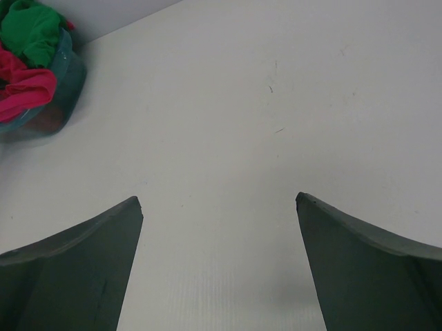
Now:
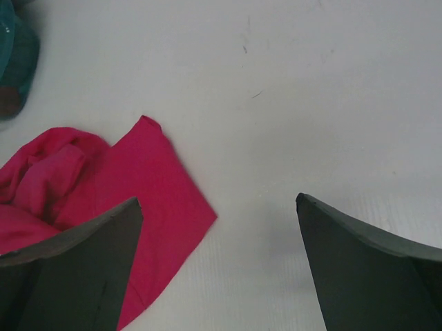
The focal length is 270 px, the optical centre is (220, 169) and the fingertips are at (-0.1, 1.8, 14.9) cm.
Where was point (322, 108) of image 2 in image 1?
[342, 146]
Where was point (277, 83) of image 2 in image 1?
[300, 120]
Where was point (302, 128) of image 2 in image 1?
[322, 164]
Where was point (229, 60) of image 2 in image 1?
[255, 98]
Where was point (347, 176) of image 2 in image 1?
[368, 214]
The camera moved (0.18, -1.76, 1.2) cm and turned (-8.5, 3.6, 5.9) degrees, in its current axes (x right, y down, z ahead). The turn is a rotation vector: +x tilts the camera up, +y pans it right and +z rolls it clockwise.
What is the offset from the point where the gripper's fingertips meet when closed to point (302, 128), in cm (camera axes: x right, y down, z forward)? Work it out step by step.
In image 1: (322, 164)
Lens distortion: small
Without the rotation = (322, 164) rotated by (8.5, -3.6, -5.9) degrees = (301, 114)
Shift in y = 114 - 128 = -14 px
Pixels from centre = 114 - 169 = -55 px
Depth = (focal length · move down - pixels from centre · move ahead) / shift = (270 · (-1.76) - (-55) · 1.2) / (-14) = (-475.2 - (-66)) / (-14) = -409.2 / (-14) = 29.2 cm
Right of the camera = (x - centre x) · depth / focal length = (302 - 220) · 29.2 / 270 = 8.9 cm
Down from the camera = (y - centre y) · depth / focal length = (128 - 169) · 29.2 / 270 = -4.4 cm
Offset = (right, down, depth) - fingertips = (8.9, -4.4, 29.2) - (-0.1, 1.8, 14.9) = (9.0, -6.2, 14.3) cm
If I closed now, would that point be between the fingertips? no
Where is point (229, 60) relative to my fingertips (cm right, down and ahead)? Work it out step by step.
In image 1: (255, 98)
Lens distortion: small
Without the rotation = (255, 98) rotated by (8.5, -3.6, -5.9) degrees = (229, 51)
Shift in y = 51 - 60 = -9 px, too small to triangulate
Estimated depth ≈ 35.8 cm
Right of the camera = (x - centre x) · depth / focal length = (229 - 220) · 35.8 / 270 = 1.2 cm
Down from the camera = (y - centre y) · depth / focal length = (60 - 169) · 35.8 / 270 = -14.5 cm
Offset = (right, down, depth) - fingertips = (1.2, -14.5, 35.8) - (-0.1, 1.8, 14.9) = (1.3, -16.3, 20.9) cm
If I closed now, would that point be between the fingertips? no
